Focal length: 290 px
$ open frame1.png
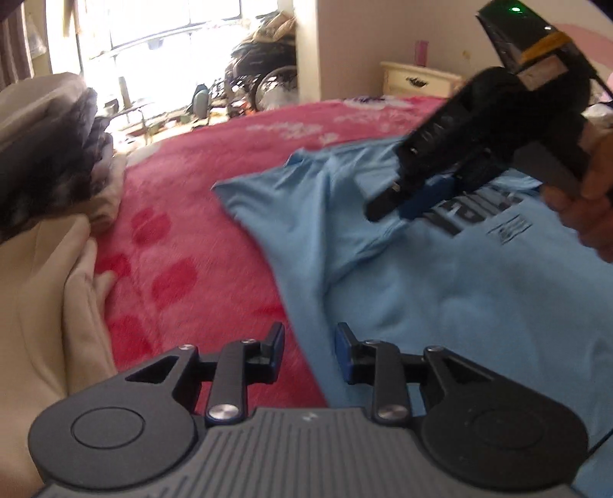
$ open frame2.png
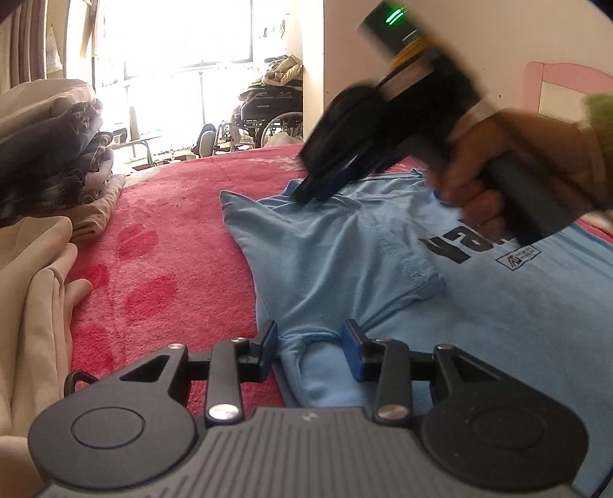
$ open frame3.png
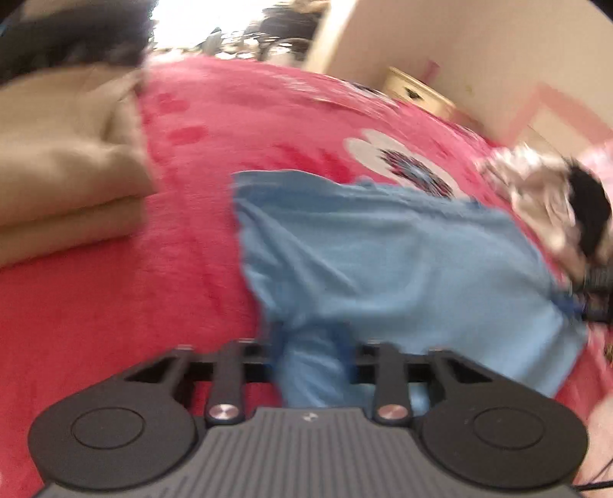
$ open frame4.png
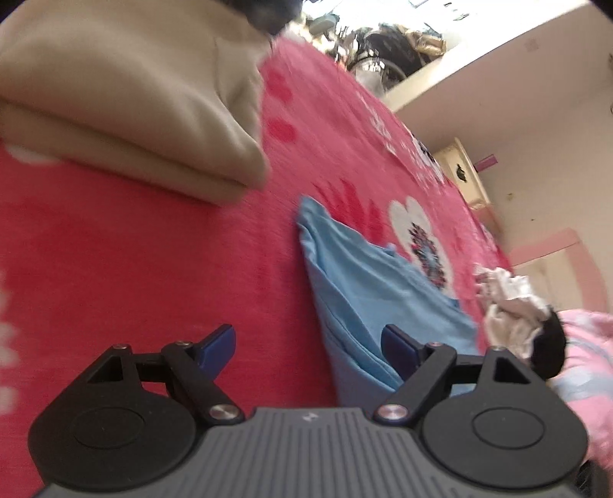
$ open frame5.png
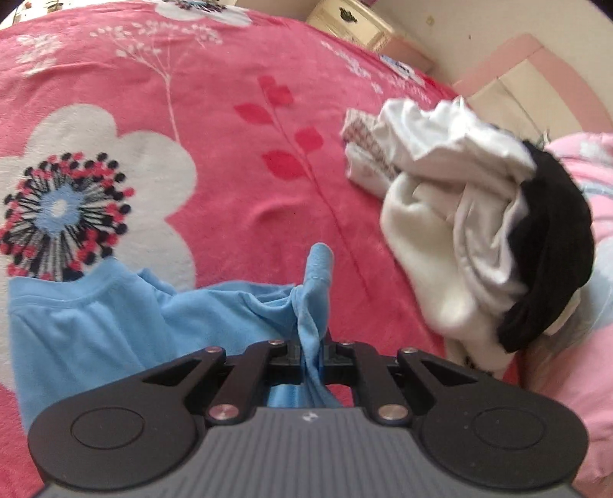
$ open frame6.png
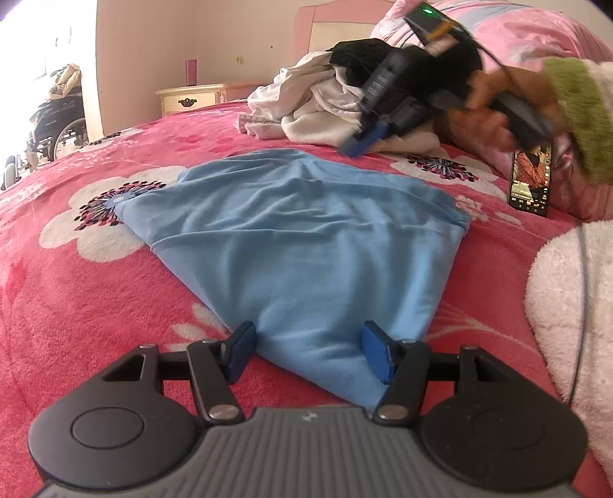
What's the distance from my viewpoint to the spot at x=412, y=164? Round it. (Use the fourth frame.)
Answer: Roughly 61 centimetres from the viewpoint.
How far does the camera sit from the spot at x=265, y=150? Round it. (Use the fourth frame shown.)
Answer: Roughly 27 centimetres.
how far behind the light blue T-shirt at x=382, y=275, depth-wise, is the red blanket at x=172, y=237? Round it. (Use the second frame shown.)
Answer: Depth difference is 6 centimetres.
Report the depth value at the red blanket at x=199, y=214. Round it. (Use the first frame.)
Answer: Roughly 29 centimetres from the viewpoint.
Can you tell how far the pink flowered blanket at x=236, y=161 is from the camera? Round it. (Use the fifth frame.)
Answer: That's 26 centimetres.
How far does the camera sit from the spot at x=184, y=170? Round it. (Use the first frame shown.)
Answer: 37 centimetres or so.
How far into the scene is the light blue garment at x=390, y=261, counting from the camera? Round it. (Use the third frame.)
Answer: Roughly 22 centimetres from the viewpoint.
